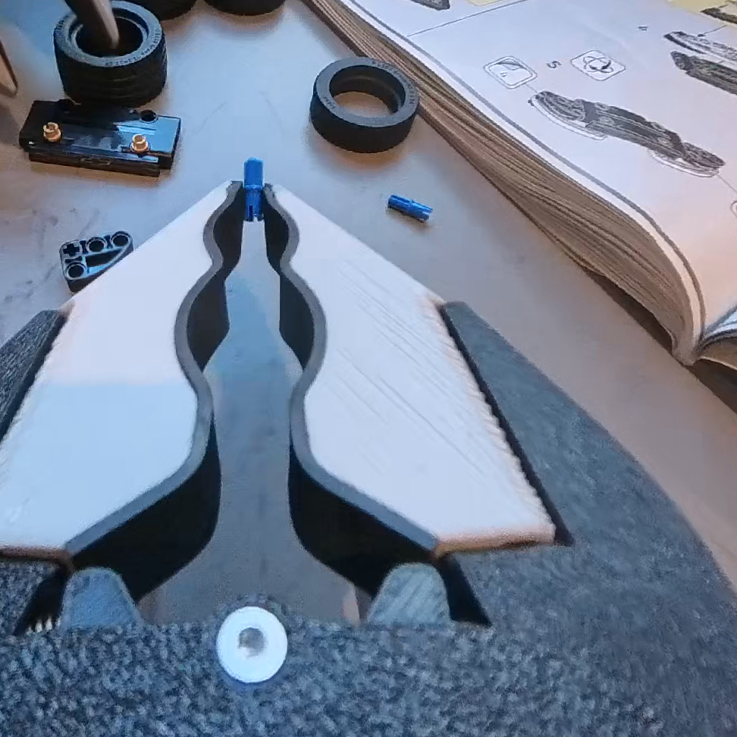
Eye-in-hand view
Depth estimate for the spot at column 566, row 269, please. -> I'd say 23 centimetres.
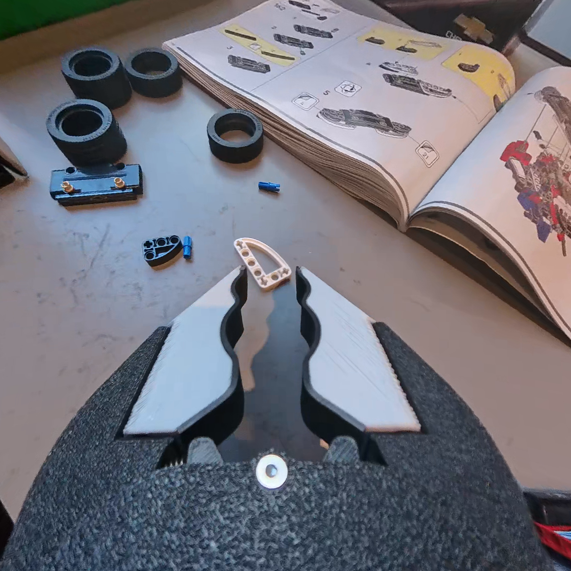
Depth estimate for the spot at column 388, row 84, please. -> I'd say 23 centimetres.
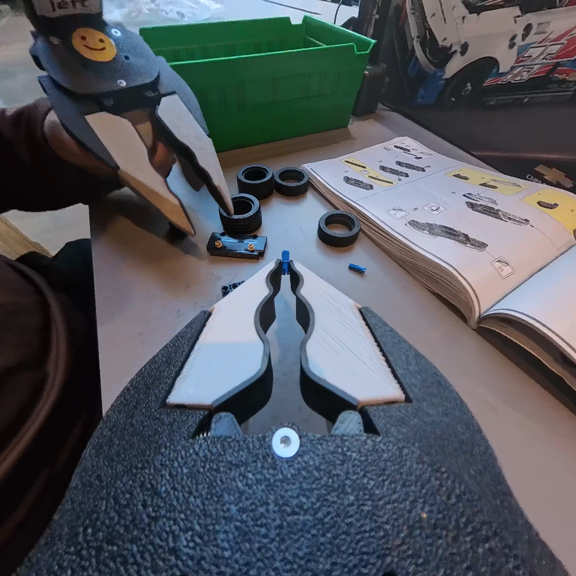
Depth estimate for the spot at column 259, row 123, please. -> I'd say 34 centimetres.
